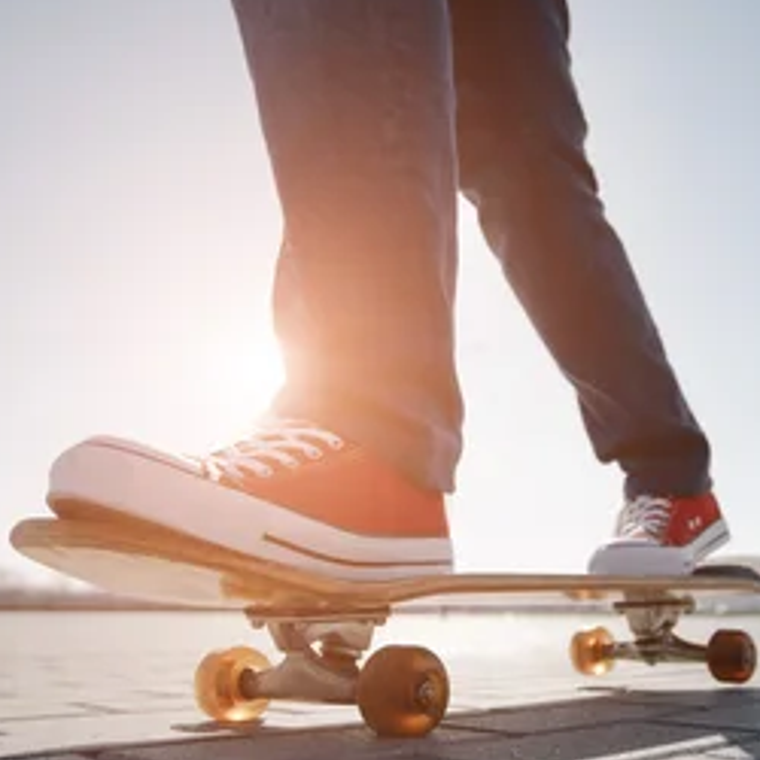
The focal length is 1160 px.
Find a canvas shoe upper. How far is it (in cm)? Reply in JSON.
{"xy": [269, 500], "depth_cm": 67.6}
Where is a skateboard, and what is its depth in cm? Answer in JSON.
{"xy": [357, 609], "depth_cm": 75.7}
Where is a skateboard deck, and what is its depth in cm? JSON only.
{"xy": [311, 591], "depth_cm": 70.8}
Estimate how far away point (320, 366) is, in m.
0.728
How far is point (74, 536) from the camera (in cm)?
62.9
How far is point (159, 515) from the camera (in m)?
0.628
